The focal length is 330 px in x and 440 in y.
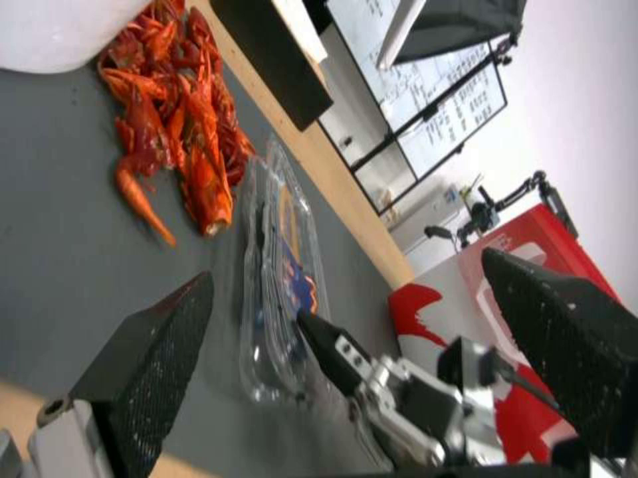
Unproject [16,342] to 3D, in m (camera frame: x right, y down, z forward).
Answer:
(-0.129, 0.032, 0.137)

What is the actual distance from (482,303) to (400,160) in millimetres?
2579

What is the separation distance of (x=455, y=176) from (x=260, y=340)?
2.975m

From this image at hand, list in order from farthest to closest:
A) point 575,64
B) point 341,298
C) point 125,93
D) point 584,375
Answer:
point 575,64 > point 341,298 > point 125,93 > point 584,375

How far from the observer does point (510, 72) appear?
8.187ft

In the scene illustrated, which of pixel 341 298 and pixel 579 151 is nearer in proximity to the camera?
pixel 341 298

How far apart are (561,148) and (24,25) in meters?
3.523

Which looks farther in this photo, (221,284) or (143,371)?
(221,284)

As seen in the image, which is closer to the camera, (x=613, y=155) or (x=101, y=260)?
(x=101, y=260)

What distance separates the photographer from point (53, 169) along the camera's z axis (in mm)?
180

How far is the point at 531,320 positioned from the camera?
9.3 centimetres

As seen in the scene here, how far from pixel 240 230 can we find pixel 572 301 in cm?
27.0

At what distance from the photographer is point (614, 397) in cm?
6.6

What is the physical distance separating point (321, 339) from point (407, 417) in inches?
2.66

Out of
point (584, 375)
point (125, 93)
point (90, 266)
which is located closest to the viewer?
point (584, 375)

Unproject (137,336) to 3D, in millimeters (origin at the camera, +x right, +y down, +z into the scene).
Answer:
(-48, 19, 85)

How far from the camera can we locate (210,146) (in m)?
0.263

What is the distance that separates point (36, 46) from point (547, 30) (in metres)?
3.078

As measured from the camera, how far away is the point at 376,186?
3.052 m

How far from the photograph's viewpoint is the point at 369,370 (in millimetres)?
221

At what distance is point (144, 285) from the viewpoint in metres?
0.200

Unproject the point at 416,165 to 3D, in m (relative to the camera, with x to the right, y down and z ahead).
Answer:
(0.843, -0.492, 2.771)

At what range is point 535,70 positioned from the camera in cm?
249.0
